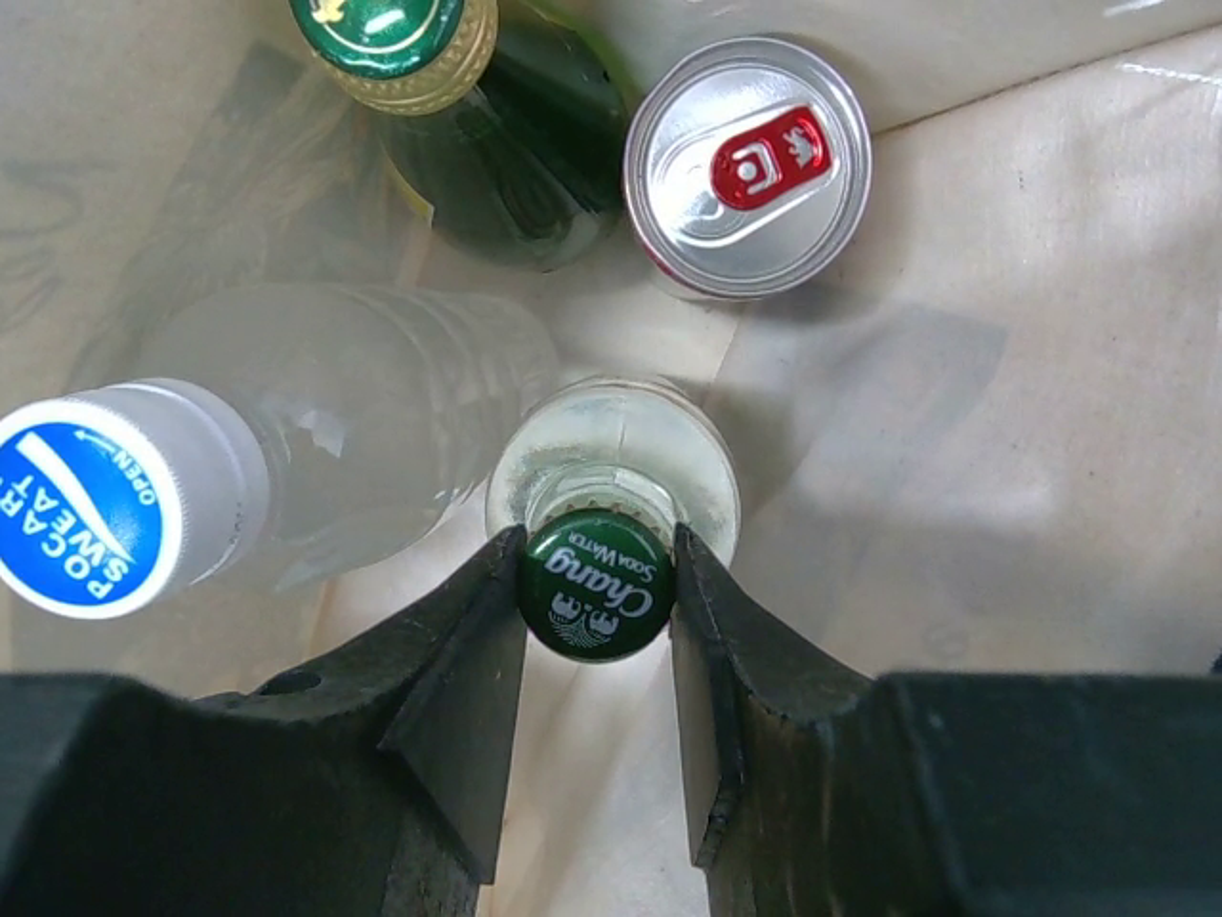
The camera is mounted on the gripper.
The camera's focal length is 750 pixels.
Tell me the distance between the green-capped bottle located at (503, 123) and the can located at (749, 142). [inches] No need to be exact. approx. 2 inches
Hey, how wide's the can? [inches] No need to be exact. approx. 2 inches
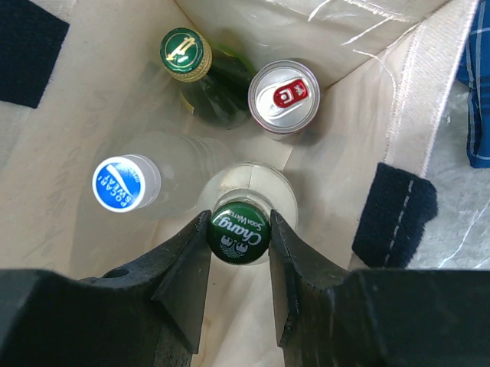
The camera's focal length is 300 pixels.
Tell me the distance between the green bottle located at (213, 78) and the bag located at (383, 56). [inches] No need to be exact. approx. 5 inches
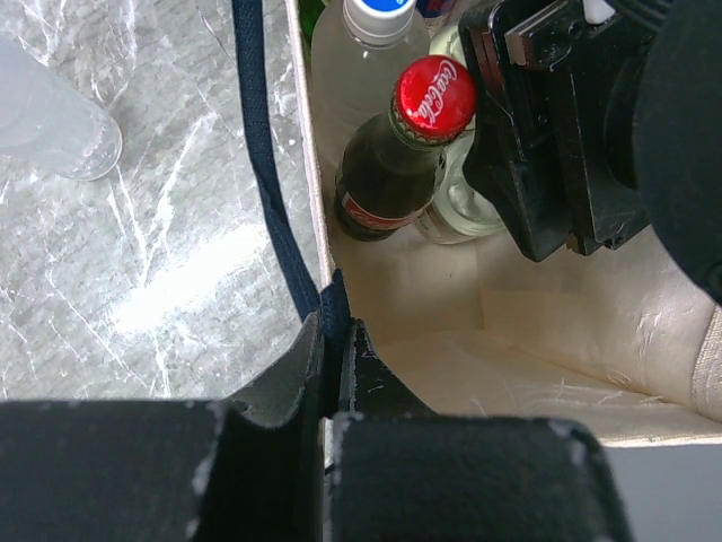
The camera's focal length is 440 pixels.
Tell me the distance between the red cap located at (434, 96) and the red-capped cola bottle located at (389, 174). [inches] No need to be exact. approx. 2 inches
